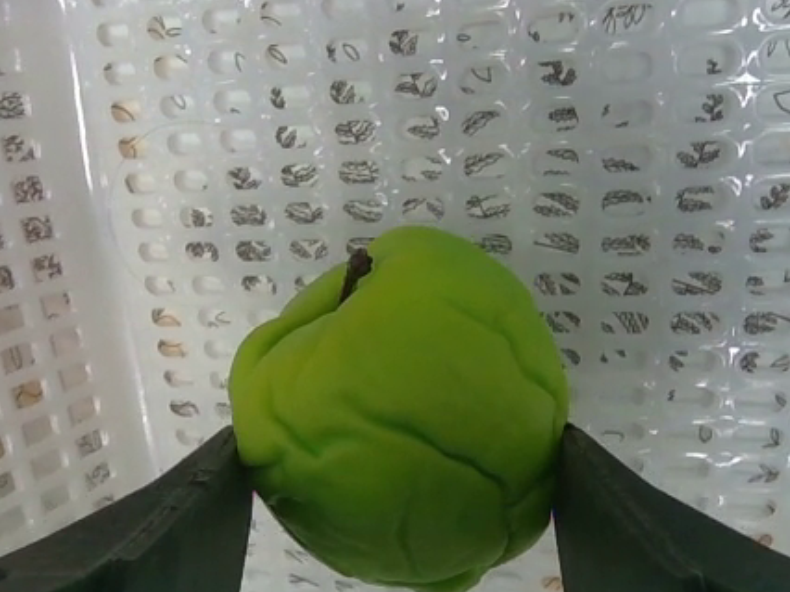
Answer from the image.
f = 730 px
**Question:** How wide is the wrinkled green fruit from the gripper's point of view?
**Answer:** 59 mm

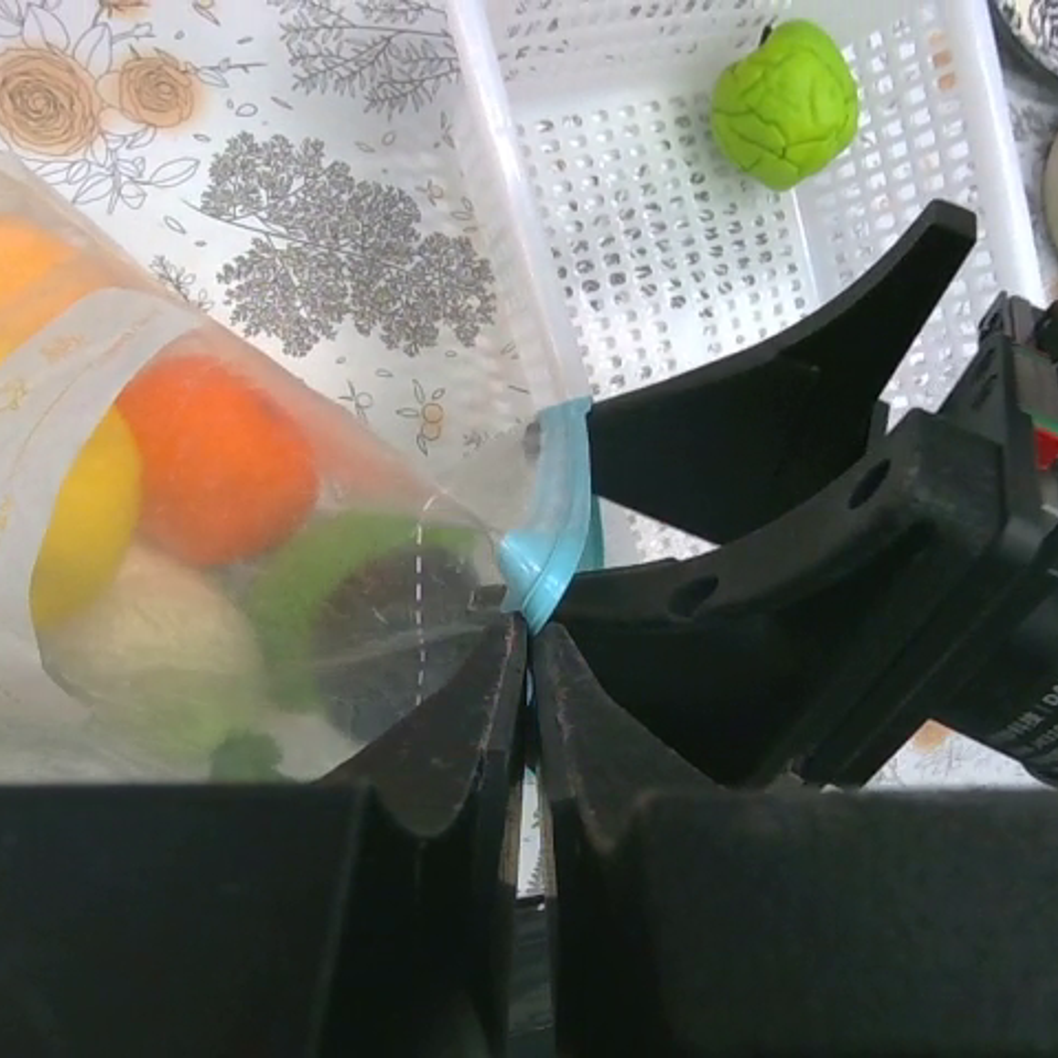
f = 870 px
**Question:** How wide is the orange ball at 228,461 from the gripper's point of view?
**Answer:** 49 mm

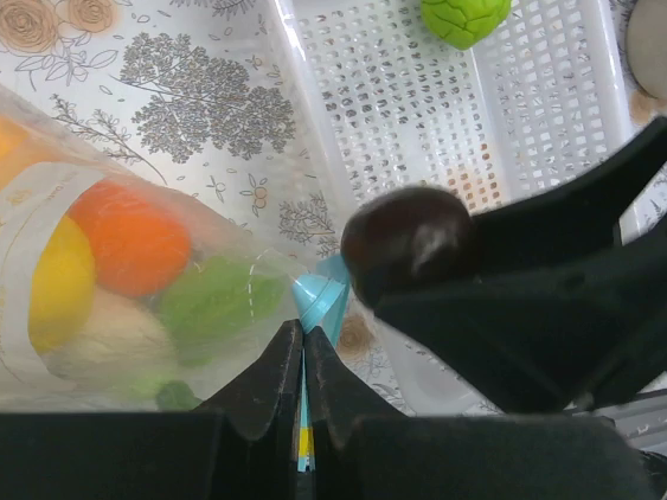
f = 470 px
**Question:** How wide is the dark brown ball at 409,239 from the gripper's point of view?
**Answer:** 58 mm

